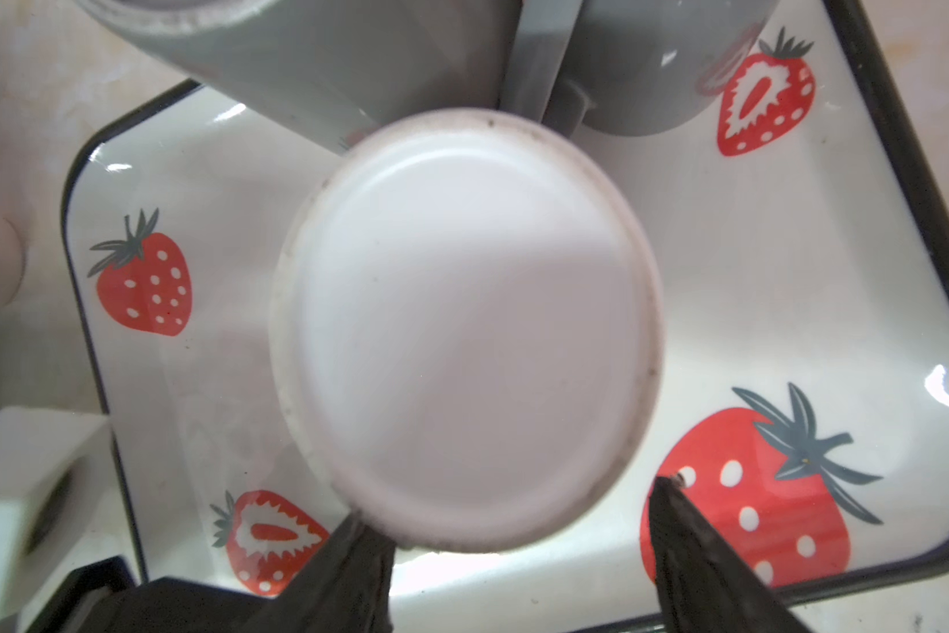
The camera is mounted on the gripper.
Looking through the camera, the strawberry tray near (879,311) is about fourteen centimetres away.
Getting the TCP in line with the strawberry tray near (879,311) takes thirteen centimetres to the right and two centimetres up.
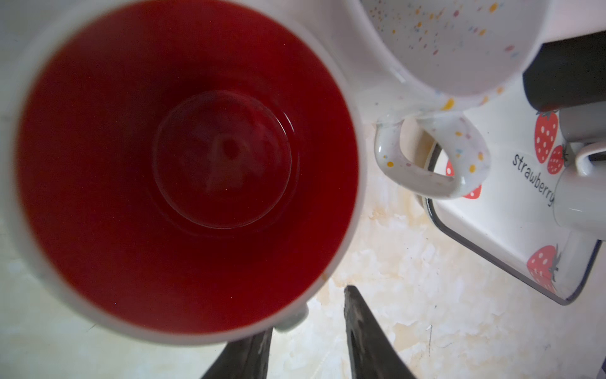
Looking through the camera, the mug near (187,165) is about twelve centimetres away.
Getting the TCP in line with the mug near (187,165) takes six centimetres to the left and four centimetres up.
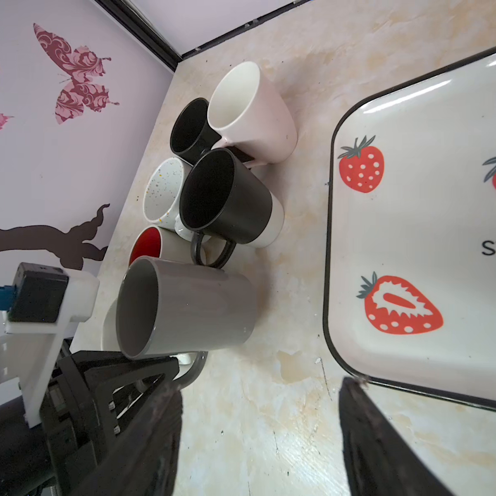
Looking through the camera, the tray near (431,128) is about twenty-six centimetres away.
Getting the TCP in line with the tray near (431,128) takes seventeen centimetres to the right and five centimetres up.
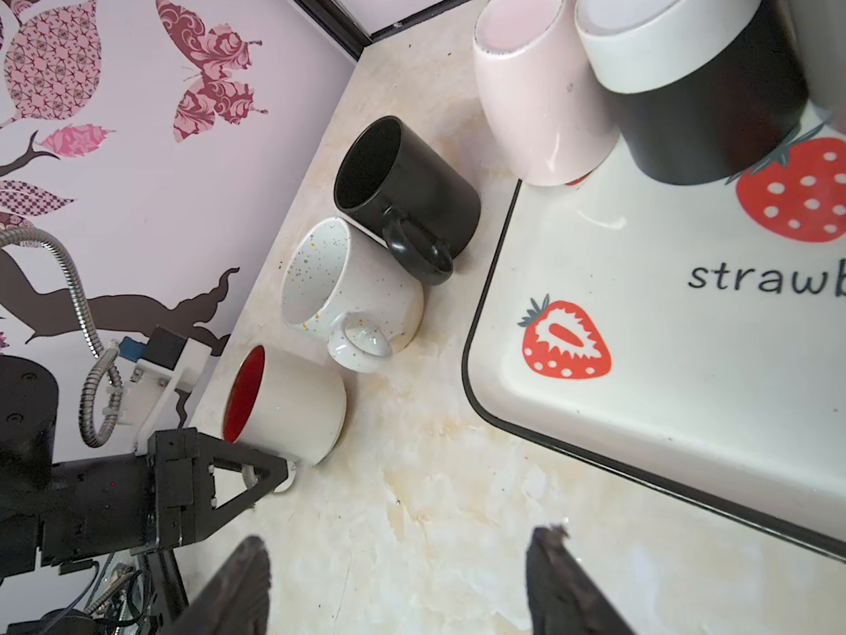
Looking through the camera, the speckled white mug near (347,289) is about thirty-two centimetres away.
